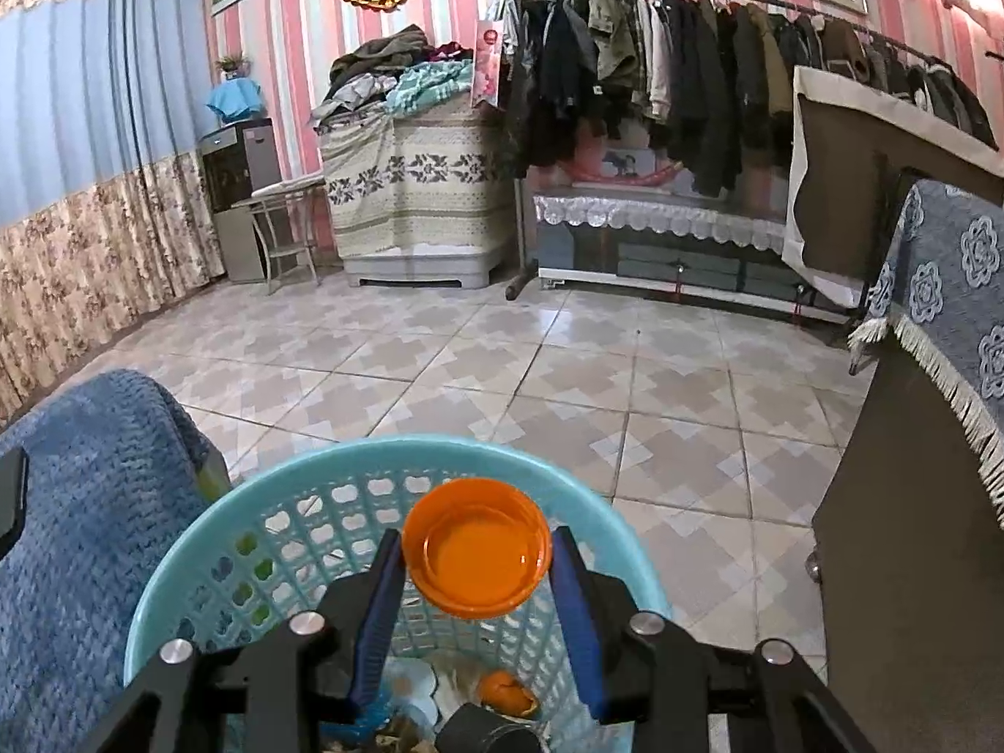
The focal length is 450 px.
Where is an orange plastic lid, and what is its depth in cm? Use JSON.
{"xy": [477, 549], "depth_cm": 11.5}
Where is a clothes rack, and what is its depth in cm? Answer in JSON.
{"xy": [693, 65], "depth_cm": 100.7}
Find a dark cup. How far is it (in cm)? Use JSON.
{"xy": [496, 750], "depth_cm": 23.6}
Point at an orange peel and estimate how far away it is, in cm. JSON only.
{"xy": [507, 695], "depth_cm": 31.5}
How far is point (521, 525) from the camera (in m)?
0.119
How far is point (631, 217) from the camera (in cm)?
154.2
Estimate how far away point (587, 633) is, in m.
0.075
